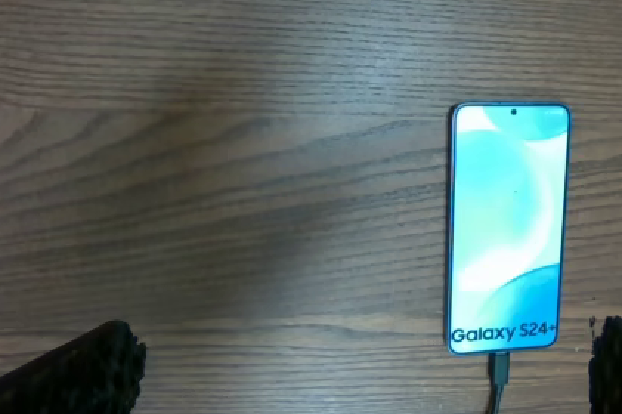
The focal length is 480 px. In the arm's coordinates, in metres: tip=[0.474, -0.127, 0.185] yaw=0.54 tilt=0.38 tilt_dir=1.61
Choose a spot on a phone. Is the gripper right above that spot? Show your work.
Phone: at (510, 136)
Spot straight below the gripper: (308, 198)
Gap right in the image ≈ 0.118 m
Gap up in the image ≈ 0.036 m
Image right, in the arm's axes = (cos(yaw), sin(yaw)) = (cos(0.54), sin(0.54)) = (0.858, 0.514)
Image up, in the arm's axes = (-sin(yaw), cos(yaw)) = (-0.514, 0.858)
Move = gap right × image right + gap up × image up = 0.118 × (0.858, 0.514) + 0.036 × (-0.514, 0.858) = (0.083, 0.092) m
Target = tip + move = (0.474, -0.127) + (0.083, 0.092) = (0.557, -0.035) m
Length of the move = √(0.083² + 0.092²) = 0.124 m
Lined up (within 0.02 m)? 0.124 ≥ 0.02, so no
